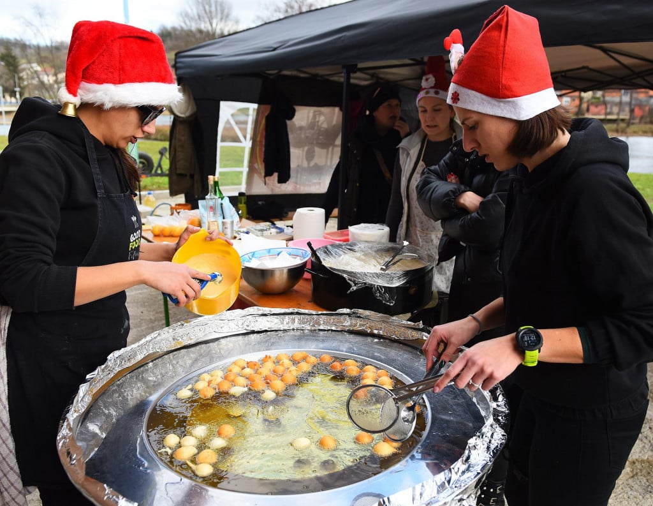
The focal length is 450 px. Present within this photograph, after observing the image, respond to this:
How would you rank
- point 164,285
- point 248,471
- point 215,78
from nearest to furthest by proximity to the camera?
point 248,471 → point 164,285 → point 215,78

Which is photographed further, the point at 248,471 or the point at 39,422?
the point at 39,422

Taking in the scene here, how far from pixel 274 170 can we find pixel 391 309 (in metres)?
5.94

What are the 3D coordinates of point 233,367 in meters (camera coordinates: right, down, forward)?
(-0.35, 0.42, 1.69)

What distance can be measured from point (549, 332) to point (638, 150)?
21749 mm

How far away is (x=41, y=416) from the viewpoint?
154 cm

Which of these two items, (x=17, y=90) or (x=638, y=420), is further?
(x=17, y=90)

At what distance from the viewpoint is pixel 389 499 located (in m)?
1.03

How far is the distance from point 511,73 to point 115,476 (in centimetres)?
150

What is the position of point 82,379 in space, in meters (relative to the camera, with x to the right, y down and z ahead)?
(-0.85, 0.44, 1.59)

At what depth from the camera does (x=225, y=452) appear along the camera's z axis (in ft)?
4.20

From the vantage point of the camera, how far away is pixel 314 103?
779 centimetres

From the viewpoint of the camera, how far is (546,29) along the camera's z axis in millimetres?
2422

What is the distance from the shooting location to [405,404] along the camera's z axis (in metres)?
1.38

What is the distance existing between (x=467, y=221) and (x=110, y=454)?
1.96 metres

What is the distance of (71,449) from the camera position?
119 cm

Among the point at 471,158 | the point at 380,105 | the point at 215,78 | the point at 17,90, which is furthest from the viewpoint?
the point at 17,90

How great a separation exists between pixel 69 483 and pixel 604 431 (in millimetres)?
1764

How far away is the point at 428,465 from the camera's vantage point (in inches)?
48.2

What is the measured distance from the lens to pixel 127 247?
1644mm

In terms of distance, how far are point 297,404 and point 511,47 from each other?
49.7 inches

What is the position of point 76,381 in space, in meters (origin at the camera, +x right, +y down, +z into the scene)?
(-0.87, 0.45, 1.58)

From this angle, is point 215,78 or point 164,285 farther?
point 215,78
